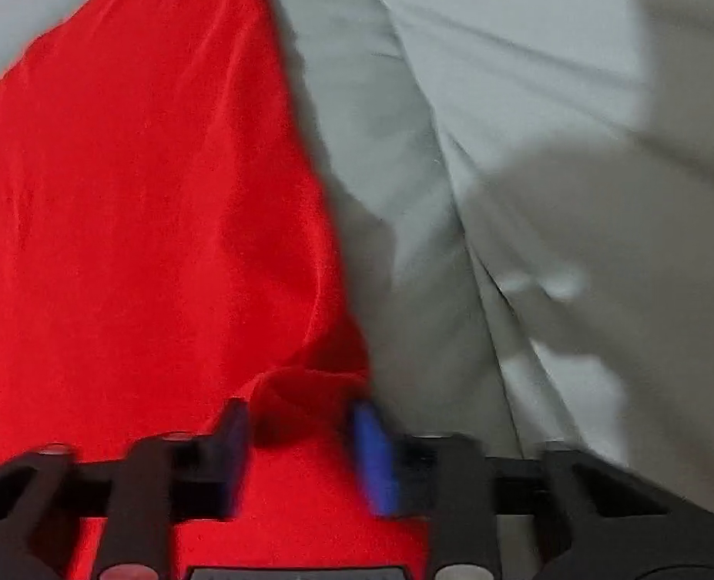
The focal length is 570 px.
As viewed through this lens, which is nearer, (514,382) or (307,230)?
(514,382)

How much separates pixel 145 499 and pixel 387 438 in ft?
0.167

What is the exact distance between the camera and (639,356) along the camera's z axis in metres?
0.147

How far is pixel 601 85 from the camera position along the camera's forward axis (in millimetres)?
162

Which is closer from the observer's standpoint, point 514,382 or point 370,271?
point 514,382

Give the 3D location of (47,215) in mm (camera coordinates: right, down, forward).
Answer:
(-174, -42, 288)

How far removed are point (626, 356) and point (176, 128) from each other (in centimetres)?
22.4

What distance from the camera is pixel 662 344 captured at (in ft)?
0.467

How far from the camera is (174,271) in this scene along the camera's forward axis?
0.231m

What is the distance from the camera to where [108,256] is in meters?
0.253

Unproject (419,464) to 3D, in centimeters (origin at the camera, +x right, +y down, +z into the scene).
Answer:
(1.2, 3.2, 10.2)

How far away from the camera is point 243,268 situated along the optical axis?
21.1 cm

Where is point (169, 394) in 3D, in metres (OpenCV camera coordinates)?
(-0.071, 0.040, 0.208)

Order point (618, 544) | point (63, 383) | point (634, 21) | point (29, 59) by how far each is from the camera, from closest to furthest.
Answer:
point (618, 544), point (634, 21), point (63, 383), point (29, 59)

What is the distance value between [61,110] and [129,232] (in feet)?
0.461

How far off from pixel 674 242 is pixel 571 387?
52 millimetres

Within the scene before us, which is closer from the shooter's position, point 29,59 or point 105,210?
point 105,210

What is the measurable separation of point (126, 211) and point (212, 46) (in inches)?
3.94

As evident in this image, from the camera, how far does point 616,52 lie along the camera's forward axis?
0.158 m

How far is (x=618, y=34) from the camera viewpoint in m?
0.157

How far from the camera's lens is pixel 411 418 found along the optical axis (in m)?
0.182

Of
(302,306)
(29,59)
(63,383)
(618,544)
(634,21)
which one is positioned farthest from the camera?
(29,59)
